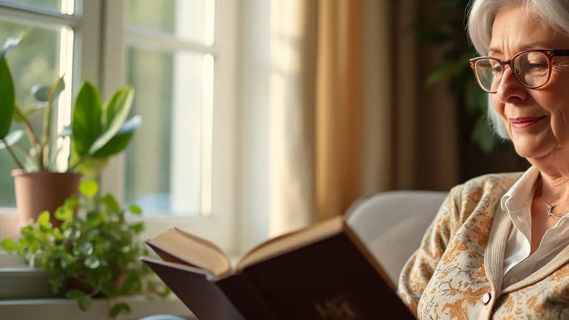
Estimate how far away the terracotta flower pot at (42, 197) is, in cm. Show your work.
Endpoints: (12, 176), (81, 176)
Actual size ~ 15.9 cm
Size in the image = 81 - 12 = 69 px
Focal length ~ 830 px
Depth = focal length * actual size / size in the image = 830 * 15.9 / 69 = 191.3 cm
